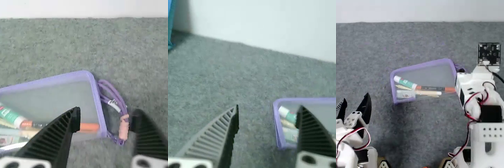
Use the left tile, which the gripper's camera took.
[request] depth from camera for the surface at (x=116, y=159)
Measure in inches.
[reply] 10.1 inches
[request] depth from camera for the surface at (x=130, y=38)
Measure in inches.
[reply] 14.0 inches
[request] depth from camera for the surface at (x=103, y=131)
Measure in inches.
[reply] 10.9 inches
